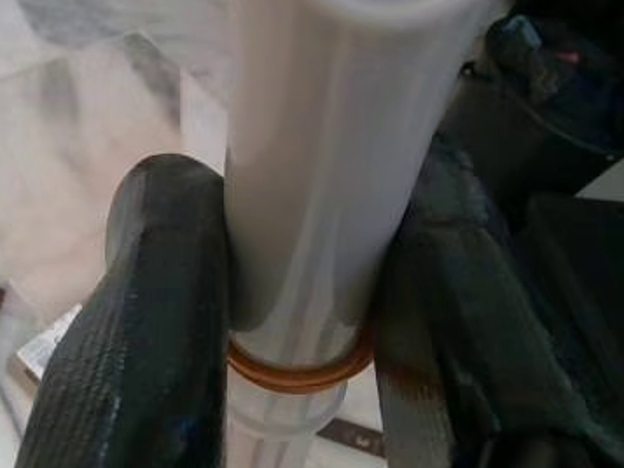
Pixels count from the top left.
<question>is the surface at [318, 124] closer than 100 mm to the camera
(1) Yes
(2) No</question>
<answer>(1)</answer>
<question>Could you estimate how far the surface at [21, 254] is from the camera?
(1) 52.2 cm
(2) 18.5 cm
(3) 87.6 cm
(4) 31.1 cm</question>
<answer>(3)</answer>
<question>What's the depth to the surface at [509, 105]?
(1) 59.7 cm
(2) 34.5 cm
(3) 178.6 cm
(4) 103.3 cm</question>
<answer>(4)</answer>
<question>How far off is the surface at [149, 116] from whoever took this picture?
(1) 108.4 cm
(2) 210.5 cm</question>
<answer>(1)</answer>
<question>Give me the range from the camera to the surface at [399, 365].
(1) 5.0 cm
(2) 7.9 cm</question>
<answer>(2)</answer>
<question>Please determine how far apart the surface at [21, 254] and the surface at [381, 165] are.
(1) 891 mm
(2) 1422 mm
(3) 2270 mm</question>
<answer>(1)</answer>
